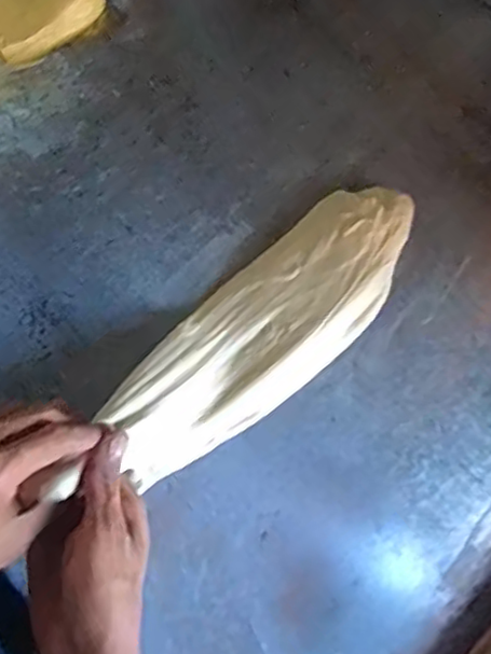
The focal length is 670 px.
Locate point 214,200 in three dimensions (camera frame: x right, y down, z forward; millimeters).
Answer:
(-27, -106, 546)

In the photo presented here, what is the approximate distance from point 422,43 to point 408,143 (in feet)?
0.346

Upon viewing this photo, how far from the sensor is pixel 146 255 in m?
0.526

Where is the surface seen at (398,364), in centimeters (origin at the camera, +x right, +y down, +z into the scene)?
(11.2, 2.3, 55.1)

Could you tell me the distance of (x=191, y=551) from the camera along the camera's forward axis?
1.661 ft

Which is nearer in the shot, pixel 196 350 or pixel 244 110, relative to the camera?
pixel 196 350

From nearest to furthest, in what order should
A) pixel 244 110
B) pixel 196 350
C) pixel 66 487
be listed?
pixel 66 487 < pixel 196 350 < pixel 244 110

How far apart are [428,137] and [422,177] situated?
0.125 feet

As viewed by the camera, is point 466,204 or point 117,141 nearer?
point 117,141

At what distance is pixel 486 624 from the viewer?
1.730ft

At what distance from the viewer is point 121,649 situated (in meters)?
0.389

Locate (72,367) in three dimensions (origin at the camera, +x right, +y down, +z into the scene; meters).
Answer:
(-0.133, 0.029, 0.508)

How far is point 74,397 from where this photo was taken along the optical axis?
50.3cm

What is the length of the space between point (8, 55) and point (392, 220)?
357 mm

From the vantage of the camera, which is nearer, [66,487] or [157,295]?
[66,487]

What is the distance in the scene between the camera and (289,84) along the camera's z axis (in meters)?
0.575

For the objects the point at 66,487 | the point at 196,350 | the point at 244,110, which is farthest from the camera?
the point at 244,110

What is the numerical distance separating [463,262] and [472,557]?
216mm

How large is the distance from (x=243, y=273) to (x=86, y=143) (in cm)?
17.0

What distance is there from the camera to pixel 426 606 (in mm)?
533

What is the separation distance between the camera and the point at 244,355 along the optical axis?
0.516m

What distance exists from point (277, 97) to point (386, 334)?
8.59 inches

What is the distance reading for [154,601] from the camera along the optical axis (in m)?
0.498
